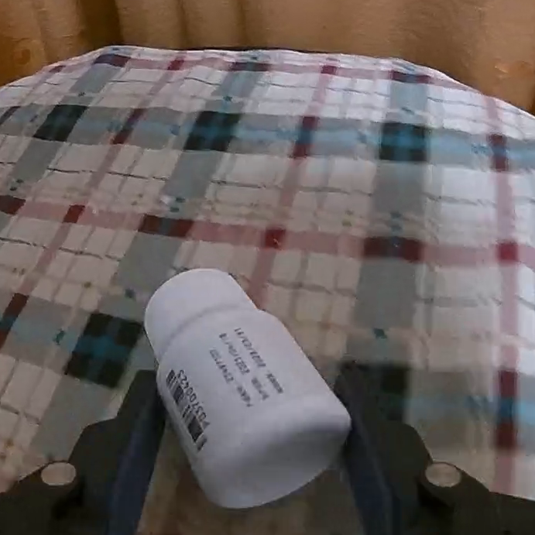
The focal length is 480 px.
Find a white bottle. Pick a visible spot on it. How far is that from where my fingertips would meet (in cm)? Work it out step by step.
Where the fingertips would meet: at (250, 391), depth ≈ 12.9 cm
White bottle: at (255, 416), depth ≈ 8.6 cm
Forward = object depth - fingertip depth = 8.6 - 12.9 = -4.3 cm
Right of the fingertips ≈ 0.1 cm
Down from the fingertips ≈ -0.7 cm
Distance = √(forward² + right² + down²) = √((-4.3)² + 0.1² + (-0.7)²) = 4.4 cm
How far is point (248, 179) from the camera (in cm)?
18.4
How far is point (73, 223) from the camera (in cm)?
18.1
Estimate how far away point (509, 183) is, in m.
0.162
